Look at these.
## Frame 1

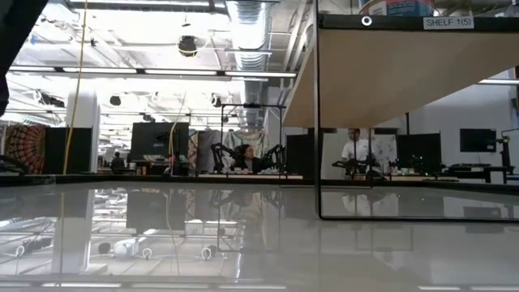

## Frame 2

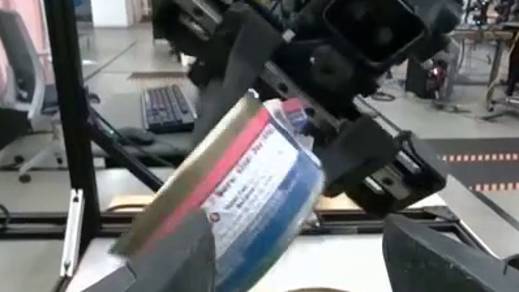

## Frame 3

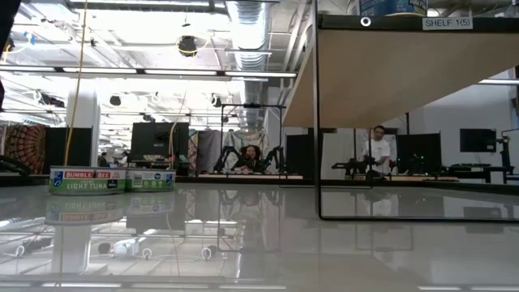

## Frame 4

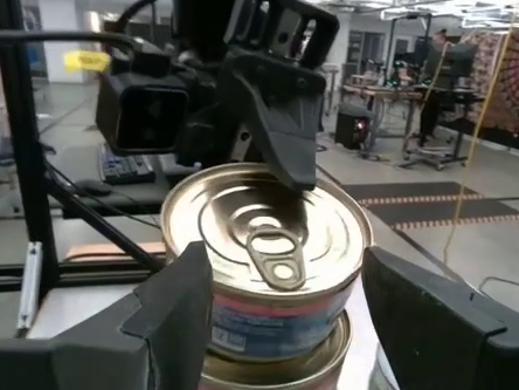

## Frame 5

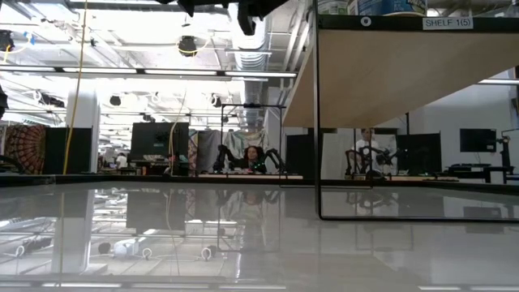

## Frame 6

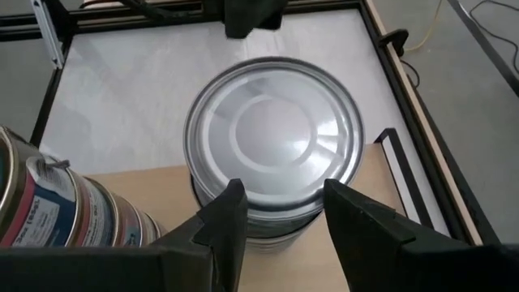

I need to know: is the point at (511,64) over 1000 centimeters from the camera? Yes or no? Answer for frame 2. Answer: no
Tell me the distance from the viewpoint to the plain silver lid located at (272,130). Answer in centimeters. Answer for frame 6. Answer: 12
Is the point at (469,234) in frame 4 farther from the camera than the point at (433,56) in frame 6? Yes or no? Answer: yes
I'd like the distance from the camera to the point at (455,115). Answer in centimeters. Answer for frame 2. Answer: 476
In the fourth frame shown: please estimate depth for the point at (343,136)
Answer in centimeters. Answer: 568
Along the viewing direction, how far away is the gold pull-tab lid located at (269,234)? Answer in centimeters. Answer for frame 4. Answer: 15
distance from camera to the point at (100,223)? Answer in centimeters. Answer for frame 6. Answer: 15
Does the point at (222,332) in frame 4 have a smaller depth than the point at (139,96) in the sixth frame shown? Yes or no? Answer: yes
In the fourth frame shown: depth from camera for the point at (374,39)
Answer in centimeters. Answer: 571
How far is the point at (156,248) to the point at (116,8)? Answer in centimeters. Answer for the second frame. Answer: 626
